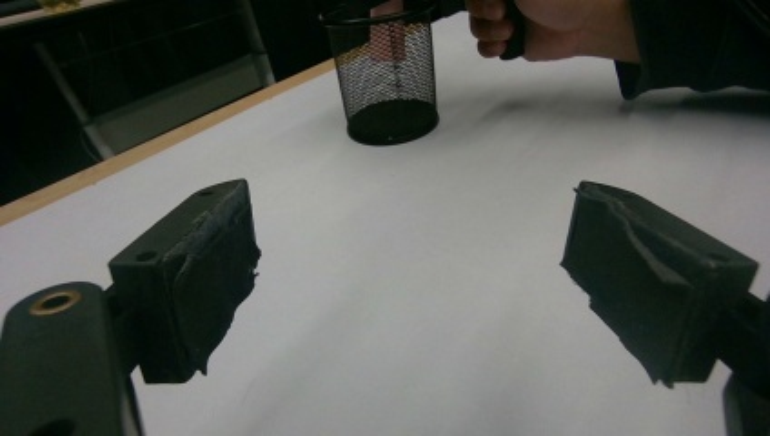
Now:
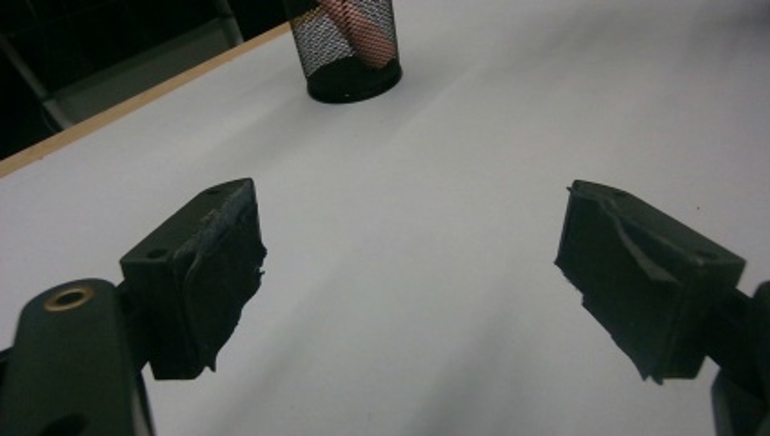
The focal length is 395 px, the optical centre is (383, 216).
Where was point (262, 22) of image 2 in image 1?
[292, 60]
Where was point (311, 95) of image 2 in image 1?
[352, 136]
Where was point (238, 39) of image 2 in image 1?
[269, 75]
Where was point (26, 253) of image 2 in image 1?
[79, 274]
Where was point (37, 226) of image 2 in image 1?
[89, 248]
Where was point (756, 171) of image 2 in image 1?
out of view
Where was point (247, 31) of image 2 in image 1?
[278, 69]
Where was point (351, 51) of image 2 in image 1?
[392, 95]
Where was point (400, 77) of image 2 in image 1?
[437, 122]
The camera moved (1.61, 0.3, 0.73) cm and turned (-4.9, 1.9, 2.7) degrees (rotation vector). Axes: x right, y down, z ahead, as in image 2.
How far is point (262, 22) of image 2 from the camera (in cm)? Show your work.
Same point in image 1: (292, 60)
Lens distortion: small
Corrected for the turn = (292, 60) rotated by (4.9, -1.9, -2.7) degrees = (266, 23)
Parallax in x = 266 - 262 = 4 px, too small to triangulate
Estimated depth ≈ 179.4 cm
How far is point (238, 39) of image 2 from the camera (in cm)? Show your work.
Same point in image 1: (269, 75)
Lens distortion: small
Corrected for the turn = (269, 75) rotated by (4.9, -1.9, -2.7) degrees = (243, 40)
Parallax in x = 243 - 238 = 5 px, too small to triangulate
Estimated depth ≈ 175.3 cm
